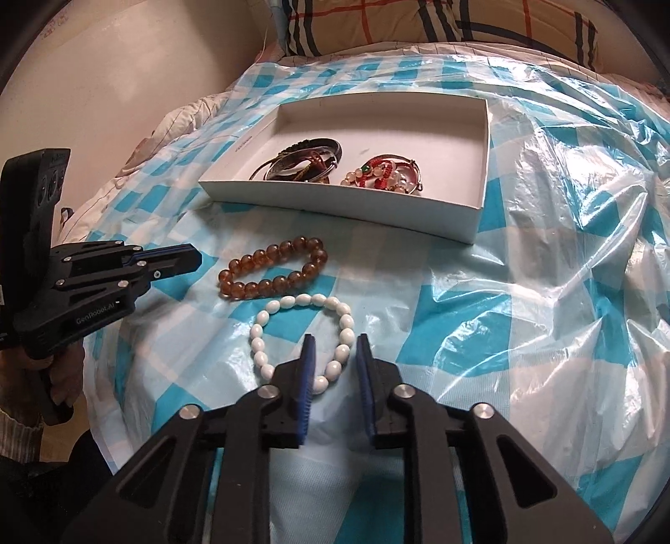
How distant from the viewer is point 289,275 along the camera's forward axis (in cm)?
17.3

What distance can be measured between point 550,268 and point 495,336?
67 mm

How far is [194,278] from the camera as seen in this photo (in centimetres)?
19.7

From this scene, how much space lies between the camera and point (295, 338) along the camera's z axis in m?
0.140

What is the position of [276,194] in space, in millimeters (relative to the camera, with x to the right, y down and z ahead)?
(-53, -75, 212)

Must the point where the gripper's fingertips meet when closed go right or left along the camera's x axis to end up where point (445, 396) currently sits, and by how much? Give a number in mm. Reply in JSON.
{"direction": "right", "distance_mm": 45}

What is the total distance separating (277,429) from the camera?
0.214ft

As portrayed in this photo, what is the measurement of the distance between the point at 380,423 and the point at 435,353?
0.060 metres

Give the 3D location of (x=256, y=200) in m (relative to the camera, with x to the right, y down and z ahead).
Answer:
(-0.078, -0.078, 0.235)

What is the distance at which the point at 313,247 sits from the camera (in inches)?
7.20

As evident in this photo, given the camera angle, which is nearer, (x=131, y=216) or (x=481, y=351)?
(x=481, y=351)

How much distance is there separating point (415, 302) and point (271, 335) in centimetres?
8.4

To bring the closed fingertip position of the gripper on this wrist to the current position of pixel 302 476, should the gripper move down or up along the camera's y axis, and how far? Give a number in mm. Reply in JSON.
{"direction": "down", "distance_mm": 48}

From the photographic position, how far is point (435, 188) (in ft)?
0.625

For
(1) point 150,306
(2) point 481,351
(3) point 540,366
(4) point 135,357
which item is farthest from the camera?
(1) point 150,306

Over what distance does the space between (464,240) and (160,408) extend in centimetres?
21.1

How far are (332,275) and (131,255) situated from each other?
6.02 inches

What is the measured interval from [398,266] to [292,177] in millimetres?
145

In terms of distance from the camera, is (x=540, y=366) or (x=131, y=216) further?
(x=131, y=216)

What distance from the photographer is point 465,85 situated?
0.974 ft

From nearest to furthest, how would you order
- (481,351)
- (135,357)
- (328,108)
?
(481,351), (135,357), (328,108)

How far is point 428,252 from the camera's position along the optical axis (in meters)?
0.162

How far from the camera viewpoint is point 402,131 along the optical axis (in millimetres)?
244

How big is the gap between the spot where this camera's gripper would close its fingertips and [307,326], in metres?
0.026

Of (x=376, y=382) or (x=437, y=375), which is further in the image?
(x=437, y=375)

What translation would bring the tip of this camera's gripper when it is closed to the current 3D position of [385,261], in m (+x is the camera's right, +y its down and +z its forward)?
(0.030, -0.049, 0.037)

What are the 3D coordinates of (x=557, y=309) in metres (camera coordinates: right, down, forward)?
(0.129, 0.017, 0.109)
